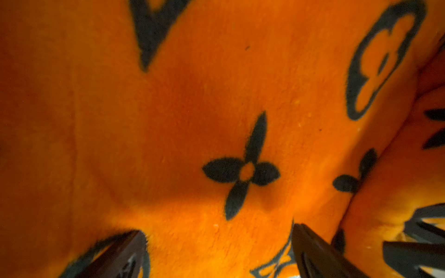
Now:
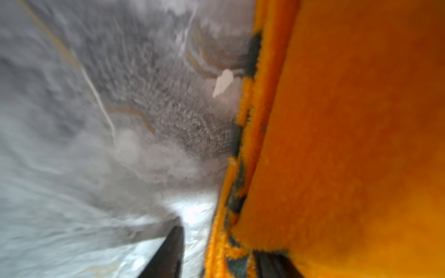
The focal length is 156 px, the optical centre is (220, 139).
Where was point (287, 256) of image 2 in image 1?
moved
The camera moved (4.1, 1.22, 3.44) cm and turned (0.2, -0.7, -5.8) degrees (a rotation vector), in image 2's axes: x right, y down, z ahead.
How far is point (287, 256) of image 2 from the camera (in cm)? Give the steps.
In image 1: it moved, so can't triangulate
Estimated depth ≈ 6.0 cm
